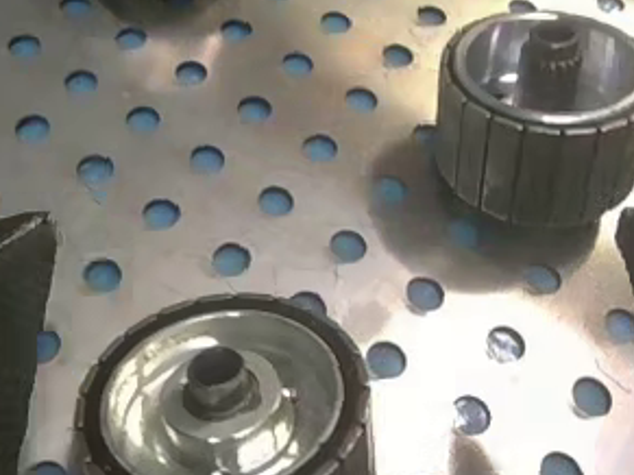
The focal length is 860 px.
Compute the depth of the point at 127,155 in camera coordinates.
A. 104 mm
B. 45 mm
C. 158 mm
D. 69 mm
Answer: C.
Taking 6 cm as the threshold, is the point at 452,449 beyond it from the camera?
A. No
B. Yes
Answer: B.
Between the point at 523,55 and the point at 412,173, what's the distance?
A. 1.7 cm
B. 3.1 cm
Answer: B.
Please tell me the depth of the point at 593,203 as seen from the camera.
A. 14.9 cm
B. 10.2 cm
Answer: A.
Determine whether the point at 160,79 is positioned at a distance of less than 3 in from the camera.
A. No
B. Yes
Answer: A.
